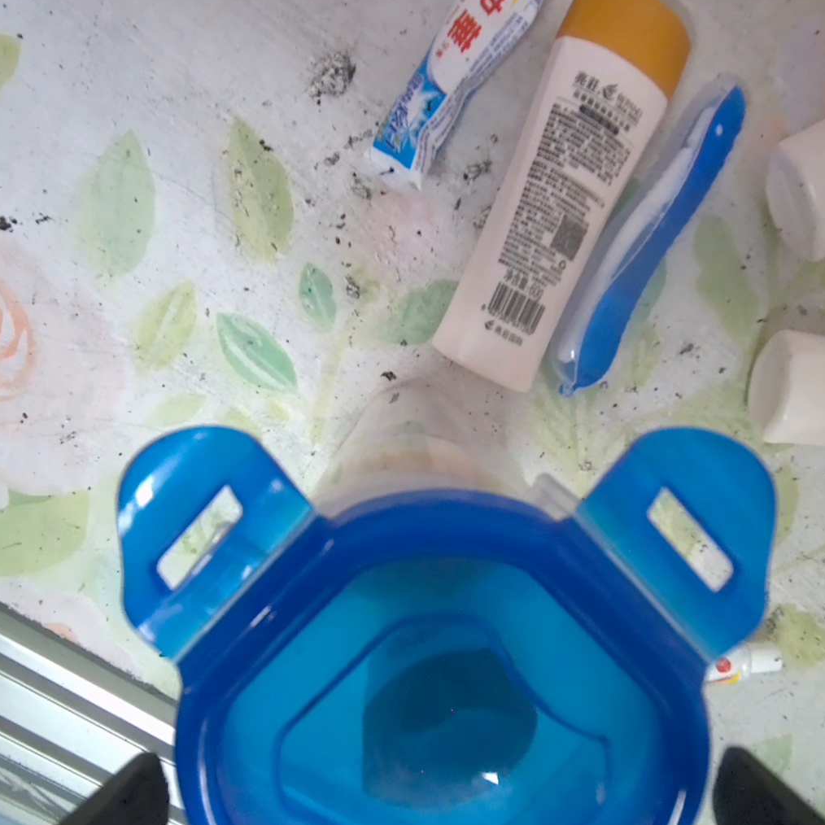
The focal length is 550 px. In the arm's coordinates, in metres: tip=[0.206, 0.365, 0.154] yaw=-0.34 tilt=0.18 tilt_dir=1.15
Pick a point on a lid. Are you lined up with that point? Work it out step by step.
Lid: pixel (617, 17)
Where the gripper would land: (435, 491)
Offset right in the picture ~ 0.054 m
Offset up in the picture ~ 0.151 m
Picture right, in the arm's axes = (cos(yaw), sin(yaw)) = (cos(-0.34), sin(-0.34)) = (0.943, -0.333)
Picture up, in the arm's axes = (-sin(yaw), cos(yaw)) = (0.333, 0.943)
Move = offset right * picture right + offset up * picture up = 0.054 * (0.943, -0.333) + 0.151 * (0.333, 0.943) = (0.101, 0.124) m
New position = tip + move = (0.206, 0.365) + (0.101, 0.124) = (0.307, 0.489) m
Length of the move = sqrt(0.101**2 + 0.124**2) = 0.160 m
Lined up (within 0.02 m)? 0.160 >= 0.02, so no
